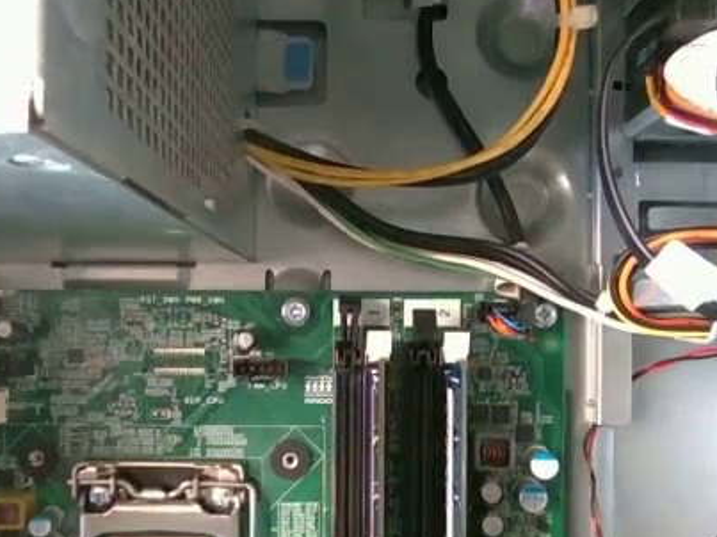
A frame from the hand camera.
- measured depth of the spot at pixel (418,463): 19.0 centimeters
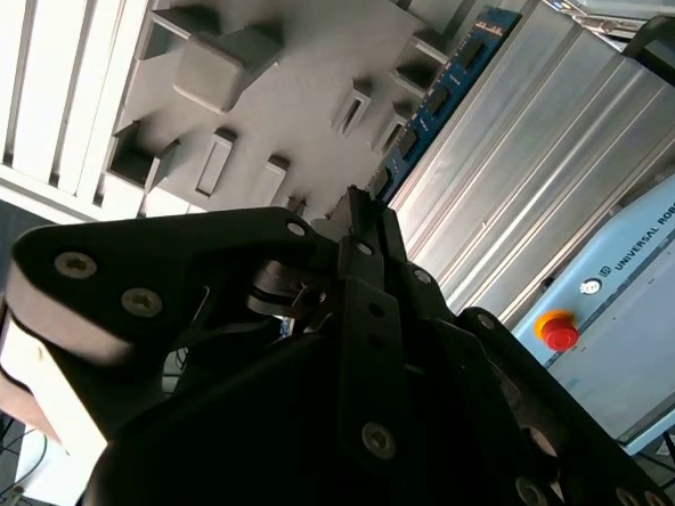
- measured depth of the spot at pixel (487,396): 8.6 centimeters
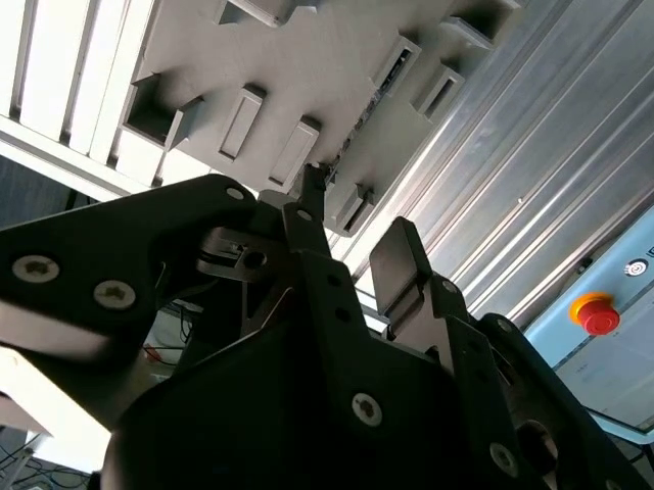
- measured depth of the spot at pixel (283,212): 11.8 centimeters
